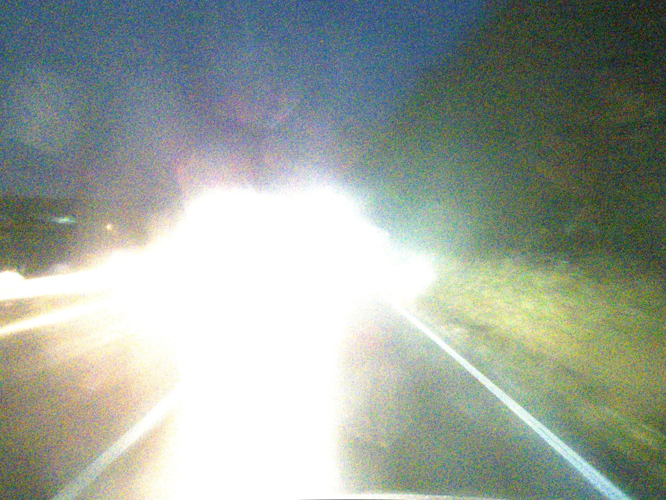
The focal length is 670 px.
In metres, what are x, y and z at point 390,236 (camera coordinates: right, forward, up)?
(4.51, 52.47, 0.99)

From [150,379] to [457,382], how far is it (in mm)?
3502

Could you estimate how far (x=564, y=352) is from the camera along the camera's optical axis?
9868 mm

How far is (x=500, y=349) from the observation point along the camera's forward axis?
399 inches

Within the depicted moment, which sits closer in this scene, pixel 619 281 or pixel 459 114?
pixel 619 281

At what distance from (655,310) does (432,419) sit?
19.2ft

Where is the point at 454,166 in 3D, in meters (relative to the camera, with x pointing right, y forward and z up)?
(5.99, 32.88, 3.94)

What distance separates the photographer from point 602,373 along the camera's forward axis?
27.8ft

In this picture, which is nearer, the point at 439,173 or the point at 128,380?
the point at 128,380

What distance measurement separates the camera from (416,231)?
44.2 meters

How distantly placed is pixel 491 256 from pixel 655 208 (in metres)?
7.49

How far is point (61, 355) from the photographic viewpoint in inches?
374

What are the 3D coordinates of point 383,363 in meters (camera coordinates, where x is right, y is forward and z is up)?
(0.67, 8.93, -1.43)

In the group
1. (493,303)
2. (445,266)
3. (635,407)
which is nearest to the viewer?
(635,407)

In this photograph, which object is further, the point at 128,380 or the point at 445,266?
the point at 445,266

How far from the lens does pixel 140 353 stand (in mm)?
9607

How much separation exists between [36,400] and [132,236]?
13.7 meters

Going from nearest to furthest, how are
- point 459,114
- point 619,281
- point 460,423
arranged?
point 460,423 < point 619,281 < point 459,114

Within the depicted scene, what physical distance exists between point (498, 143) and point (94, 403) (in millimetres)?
22044

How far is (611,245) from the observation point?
17.6 metres

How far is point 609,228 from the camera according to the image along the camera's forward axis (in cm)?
1788

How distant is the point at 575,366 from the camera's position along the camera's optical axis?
361 inches

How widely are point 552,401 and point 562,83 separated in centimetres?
1193
